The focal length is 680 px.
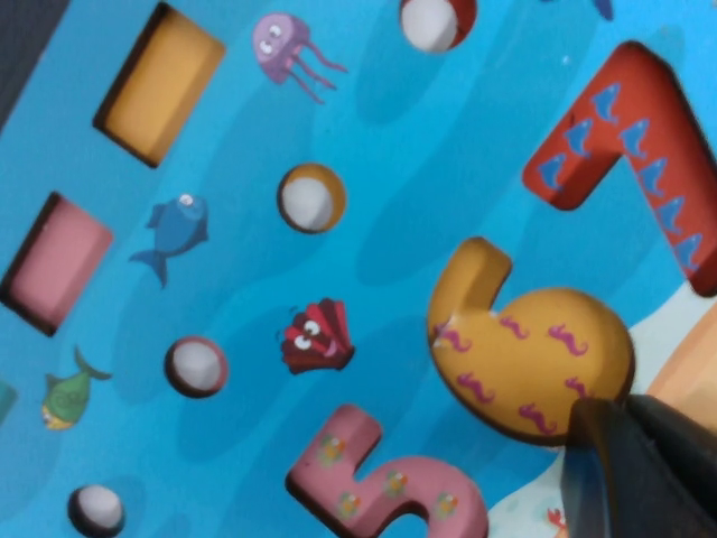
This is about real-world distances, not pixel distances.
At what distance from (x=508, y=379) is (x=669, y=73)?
5.5 centimetres

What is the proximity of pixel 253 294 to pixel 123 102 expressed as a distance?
39 mm

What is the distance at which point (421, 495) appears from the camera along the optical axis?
0.124m

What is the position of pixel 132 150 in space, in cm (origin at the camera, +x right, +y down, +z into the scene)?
(-3.9, -2.1, 11.8)

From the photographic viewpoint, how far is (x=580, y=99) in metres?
0.108

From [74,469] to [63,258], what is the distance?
40 mm

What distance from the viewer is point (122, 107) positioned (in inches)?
4.57

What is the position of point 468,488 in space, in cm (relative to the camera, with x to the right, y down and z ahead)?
(1.9, 3.8, 12.2)

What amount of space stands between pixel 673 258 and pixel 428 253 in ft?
0.128

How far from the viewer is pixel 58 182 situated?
0.119m

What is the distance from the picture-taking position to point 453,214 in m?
0.112

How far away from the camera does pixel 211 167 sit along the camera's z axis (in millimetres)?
115

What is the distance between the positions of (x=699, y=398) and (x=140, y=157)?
0.337 feet

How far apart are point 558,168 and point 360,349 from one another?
0.045 metres

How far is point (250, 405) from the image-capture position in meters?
0.123

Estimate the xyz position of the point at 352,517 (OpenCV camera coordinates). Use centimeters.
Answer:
(-0.2, 4.5, 12.7)

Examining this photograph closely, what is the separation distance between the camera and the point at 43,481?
131mm

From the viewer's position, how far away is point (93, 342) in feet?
0.407
